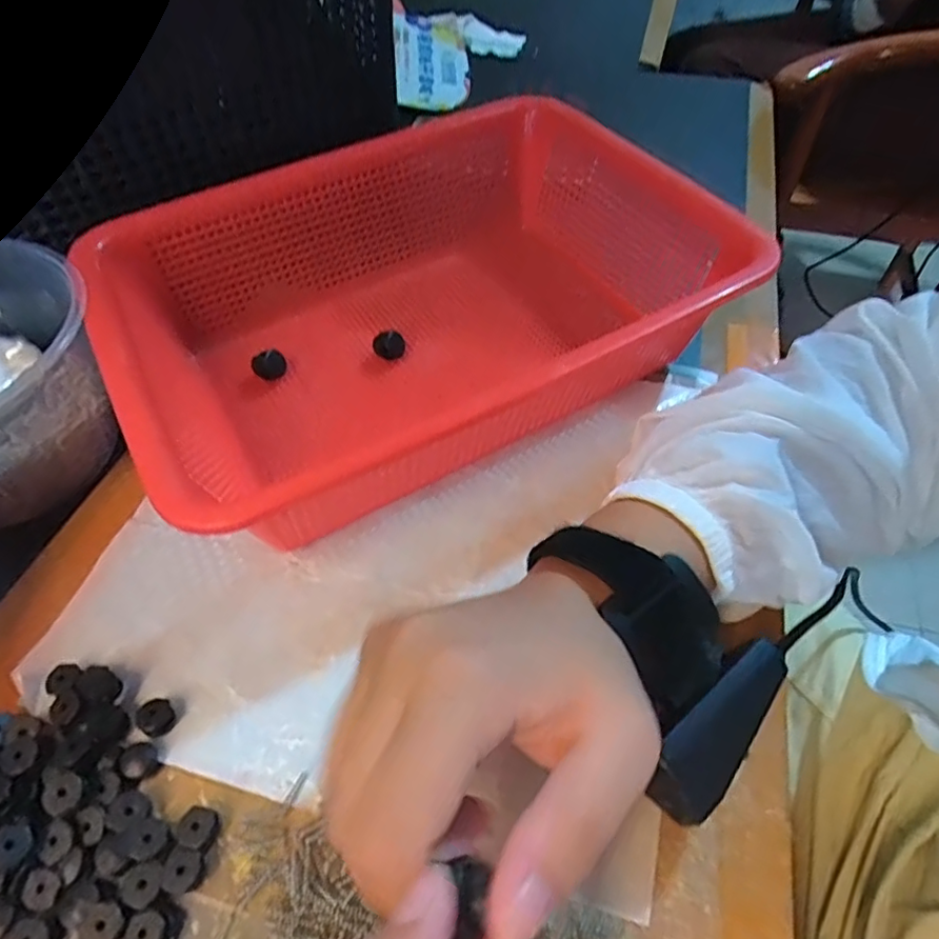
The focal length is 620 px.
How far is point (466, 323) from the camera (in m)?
0.297
